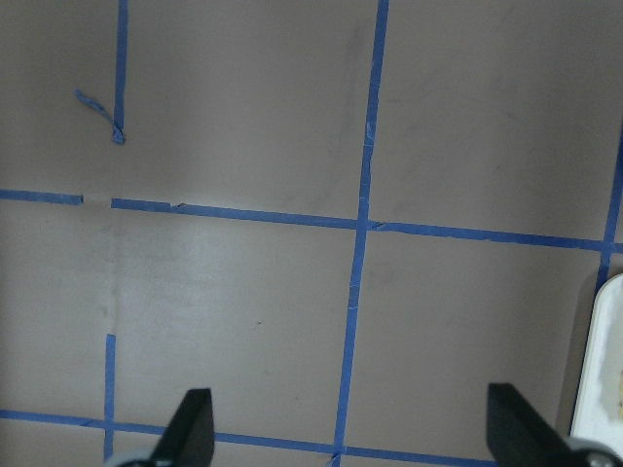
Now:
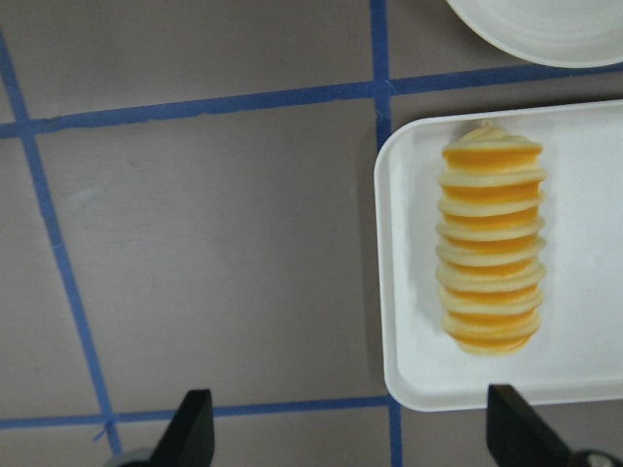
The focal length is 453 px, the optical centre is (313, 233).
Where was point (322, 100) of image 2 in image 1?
[568, 247]
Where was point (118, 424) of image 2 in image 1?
[343, 456]
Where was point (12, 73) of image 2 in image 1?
[368, 189]
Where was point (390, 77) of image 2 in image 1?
[614, 241]
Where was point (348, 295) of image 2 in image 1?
[551, 383]
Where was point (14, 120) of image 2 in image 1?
[356, 218]
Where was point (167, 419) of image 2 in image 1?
[381, 460]
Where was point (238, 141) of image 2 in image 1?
[504, 261]
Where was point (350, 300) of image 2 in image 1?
[551, 387]
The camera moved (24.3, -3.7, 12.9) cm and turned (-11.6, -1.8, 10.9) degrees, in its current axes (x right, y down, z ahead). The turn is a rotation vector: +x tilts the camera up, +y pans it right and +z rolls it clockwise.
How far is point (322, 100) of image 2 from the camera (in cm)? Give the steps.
In image 1: (568, 247)
Lens distortion: small
Without the rotation = (568, 247) rotated by (11.6, 1.8, -10.9) degrees = (583, 102)
Shift in x = 583 - 322 = 261 px
Pixels from centre = 583 - 313 = 270 px
Depth = (focal length * move right - pixels from centre * move ahead) / shift = (453 * 24.3 - 270 * 12.9) / 261 = (11007.9 - 3483) / 261 = 7524.9 / 261 = 28.8 cm
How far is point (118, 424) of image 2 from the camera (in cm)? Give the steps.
In image 1: (343, 456)
Lens distortion: small
Without the rotation = (343, 456) rotated by (11.6, 1.8, -10.9) degrees = (385, 342)
Shift in x = 385 - 118 = 267 px
Pixels from centre = 385 - 313 = 72 px
Depth = (focal length * move right - pixels from centre * move ahead) / shift = (453 * 24.3 - 72 * 12.9) / 267 = (11007.9 - 928.8) / 267 = 10079.1 / 267 = 37.7 cm
